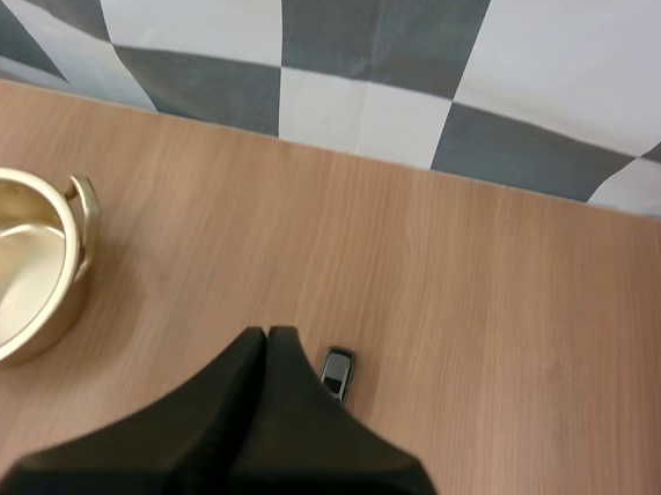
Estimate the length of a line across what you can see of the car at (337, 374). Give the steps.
Physical span ~ 2.3 cm
Endpoints: (322, 371), (351, 378)
Apparent span = sqrt((351 - 322)**2 + (378 - 371)**2) = 30 px
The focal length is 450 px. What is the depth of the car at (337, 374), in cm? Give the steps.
Distance from the camera = focal length * physical span / apparent span = 450 * 2.3 / 30 = 34.5 cm
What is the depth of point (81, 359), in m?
0.368
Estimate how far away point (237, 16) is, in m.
0.374
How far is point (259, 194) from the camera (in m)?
0.434
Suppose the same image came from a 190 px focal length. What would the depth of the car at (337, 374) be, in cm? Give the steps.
Distance from the camera = focal length * physical span / apparent span = 190 * 2.3 / 30 = 14.6 cm
